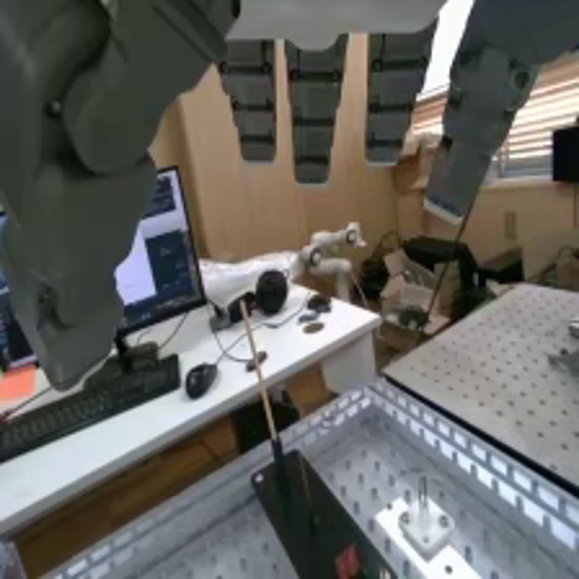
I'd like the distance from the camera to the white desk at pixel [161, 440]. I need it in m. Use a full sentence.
The range from the camera to the white desk at pixel [161, 440] is 0.697 m.
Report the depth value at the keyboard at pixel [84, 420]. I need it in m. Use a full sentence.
The z-distance from the camera to the keyboard at pixel [84, 420] is 0.779 m.
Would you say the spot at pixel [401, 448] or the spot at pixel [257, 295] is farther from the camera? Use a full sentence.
Between the spot at pixel [401, 448] and the spot at pixel [257, 295], the more distant from the lens is the spot at pixel [257, 295].
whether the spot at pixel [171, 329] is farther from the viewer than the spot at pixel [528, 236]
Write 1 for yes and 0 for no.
0
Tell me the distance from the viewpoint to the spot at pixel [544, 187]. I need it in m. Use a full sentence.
The spot at pixel [544, 187] sits 2.265 m from the camera.
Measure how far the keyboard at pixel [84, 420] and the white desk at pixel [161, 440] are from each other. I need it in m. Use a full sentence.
The estimated distance from the white desk at pixel [161, 440] to the keyboard at pixel [84, 420] is 0.219 m.
